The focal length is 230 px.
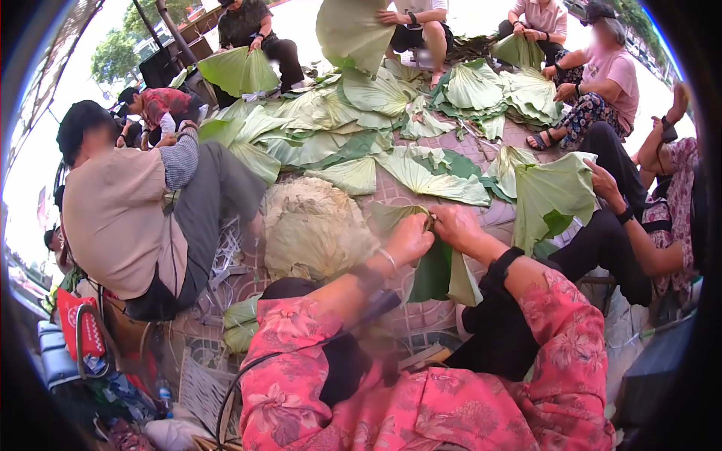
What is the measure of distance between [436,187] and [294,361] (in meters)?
0.773

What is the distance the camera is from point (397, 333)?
0.661 m

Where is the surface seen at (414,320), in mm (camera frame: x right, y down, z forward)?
(189, 331, 667)

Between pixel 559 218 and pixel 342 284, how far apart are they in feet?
2.331

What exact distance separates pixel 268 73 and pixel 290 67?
164 mm

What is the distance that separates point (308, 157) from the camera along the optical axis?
101.0cm

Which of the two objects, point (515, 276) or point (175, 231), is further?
point (175, 231)

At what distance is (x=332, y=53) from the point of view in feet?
2.783

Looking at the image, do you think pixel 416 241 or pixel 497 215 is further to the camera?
pixel 497 215

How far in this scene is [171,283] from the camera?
1.443 feet

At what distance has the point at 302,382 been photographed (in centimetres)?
20.2

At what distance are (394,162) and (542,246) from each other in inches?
27.40

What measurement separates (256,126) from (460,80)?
3.322 feet

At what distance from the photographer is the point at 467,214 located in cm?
37.0

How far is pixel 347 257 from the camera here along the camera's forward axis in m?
0.764

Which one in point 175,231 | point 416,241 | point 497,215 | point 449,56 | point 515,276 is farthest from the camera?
point 449,56

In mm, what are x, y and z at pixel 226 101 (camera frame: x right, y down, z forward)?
(-866, -778, 1239)

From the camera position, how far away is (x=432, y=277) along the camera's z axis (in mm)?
423

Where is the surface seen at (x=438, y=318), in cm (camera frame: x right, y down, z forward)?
(26.3, 32.4, 65.3)

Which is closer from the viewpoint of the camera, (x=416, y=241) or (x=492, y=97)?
(x=416, y=241)

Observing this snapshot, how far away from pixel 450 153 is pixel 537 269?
2.519 ft

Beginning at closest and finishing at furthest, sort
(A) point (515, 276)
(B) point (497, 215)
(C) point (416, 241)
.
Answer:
(A) point (515, 276)
(C) point (416, 241)
(B) point (497, 215)

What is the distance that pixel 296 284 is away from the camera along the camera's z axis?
0.357 metres
